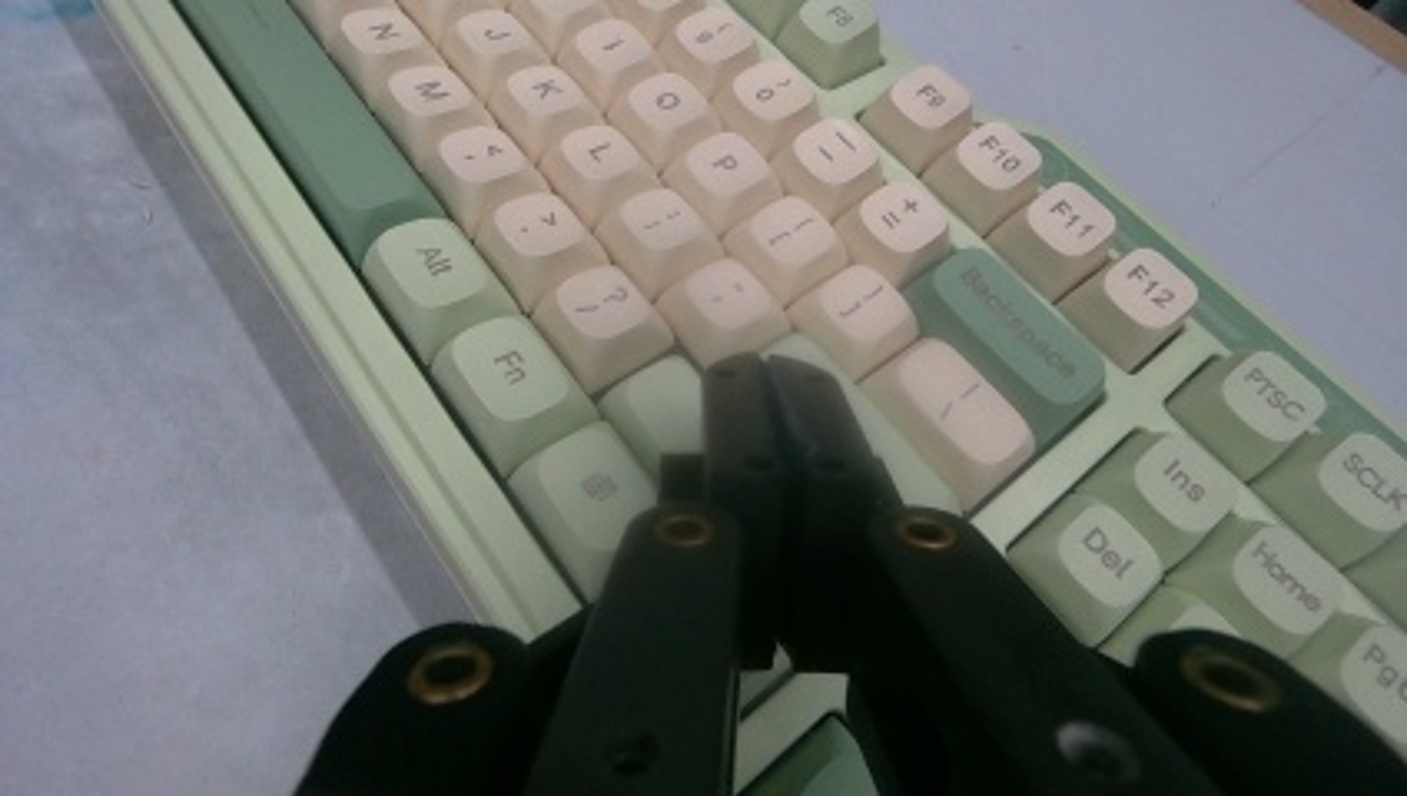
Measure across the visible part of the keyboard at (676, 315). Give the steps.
True size ≈ 20.4 cm
Opposite edges: (257, 259), (1369, 409)
Size in pixels = √((1369 - 257)² + (409 - 259)²) = 1122 px
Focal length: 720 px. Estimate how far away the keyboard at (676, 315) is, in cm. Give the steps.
Distance = focal length · true size / size in pixels = 720 · 20.4 / 1122 = 13.1 cm
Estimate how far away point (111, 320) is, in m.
0.13
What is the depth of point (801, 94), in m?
0.14
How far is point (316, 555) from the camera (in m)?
0.12
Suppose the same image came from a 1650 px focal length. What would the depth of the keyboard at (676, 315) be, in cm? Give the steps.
Distance = focal length · true size / size in pixels = 1650 · 20.4 / 1122 = 30.0 cm
